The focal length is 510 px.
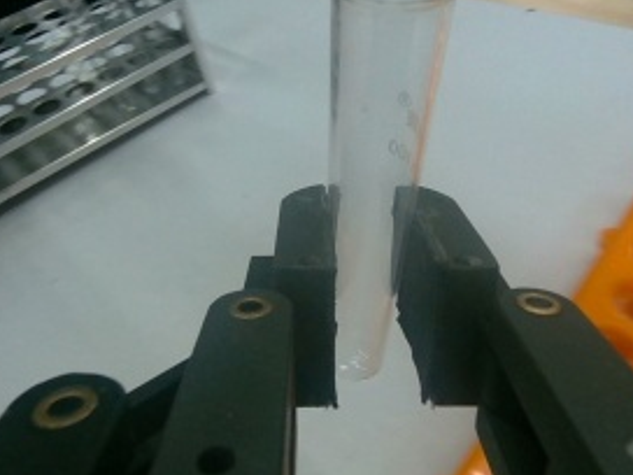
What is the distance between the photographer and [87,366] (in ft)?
0.770

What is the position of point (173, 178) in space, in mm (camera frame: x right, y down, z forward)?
(-90, -37, 320)

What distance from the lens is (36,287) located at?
10.77 inches

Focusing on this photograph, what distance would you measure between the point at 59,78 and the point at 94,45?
0.132 ft

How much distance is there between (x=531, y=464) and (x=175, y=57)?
0.347m

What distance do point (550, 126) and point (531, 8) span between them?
0.202m

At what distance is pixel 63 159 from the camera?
329 mm

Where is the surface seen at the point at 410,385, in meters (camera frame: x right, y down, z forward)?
(0.038, 0.060, 0.203)

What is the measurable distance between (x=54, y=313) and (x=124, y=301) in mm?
37

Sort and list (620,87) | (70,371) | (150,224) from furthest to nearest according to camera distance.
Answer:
(620,87) > (150,224) > (70,371)

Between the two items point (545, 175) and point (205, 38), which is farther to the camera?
point (205, 38)

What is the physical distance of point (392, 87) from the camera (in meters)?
0.067

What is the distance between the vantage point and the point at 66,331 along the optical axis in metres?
0.250

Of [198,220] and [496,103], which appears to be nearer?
[198,220]

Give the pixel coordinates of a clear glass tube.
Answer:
(382,131)

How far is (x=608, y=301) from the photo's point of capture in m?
0.161

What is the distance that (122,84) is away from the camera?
0.334 metres

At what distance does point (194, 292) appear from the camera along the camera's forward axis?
0.836ft
